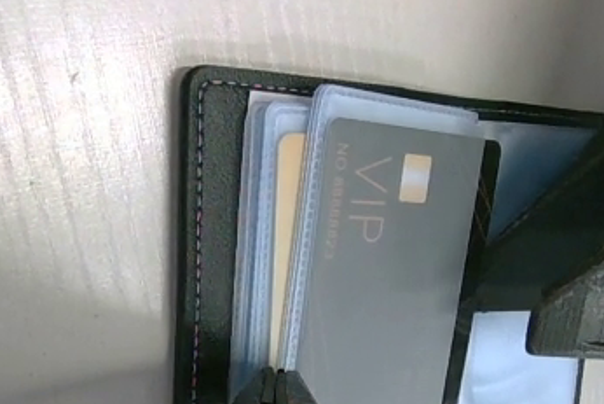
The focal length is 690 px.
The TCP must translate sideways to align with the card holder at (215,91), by 1 cm left.
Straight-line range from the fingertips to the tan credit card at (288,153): 5 cm.
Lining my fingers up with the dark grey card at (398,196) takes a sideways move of 3 cm right.
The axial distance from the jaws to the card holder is 3 cm.
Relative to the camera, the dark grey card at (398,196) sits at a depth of 16 cm.
